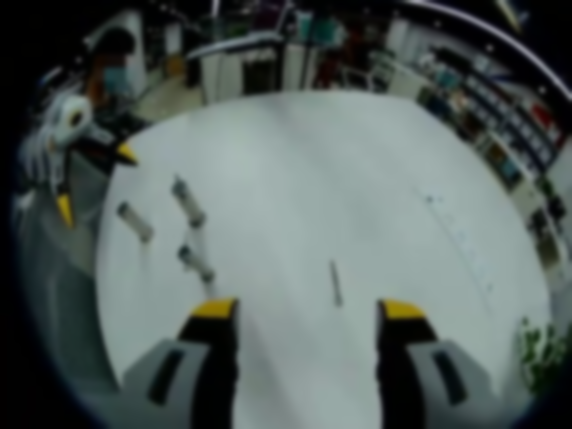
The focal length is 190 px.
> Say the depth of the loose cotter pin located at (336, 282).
199 mm.
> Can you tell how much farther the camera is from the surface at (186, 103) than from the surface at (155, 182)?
1752 mm.
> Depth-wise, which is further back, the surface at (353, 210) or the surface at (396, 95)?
The surface at (396, 95).
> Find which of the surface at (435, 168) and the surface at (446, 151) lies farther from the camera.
The surface at (446, 151).
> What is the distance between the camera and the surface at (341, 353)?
156 mm.
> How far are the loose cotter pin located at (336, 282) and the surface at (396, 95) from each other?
3509 mm.
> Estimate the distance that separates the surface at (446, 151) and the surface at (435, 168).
176 mm.
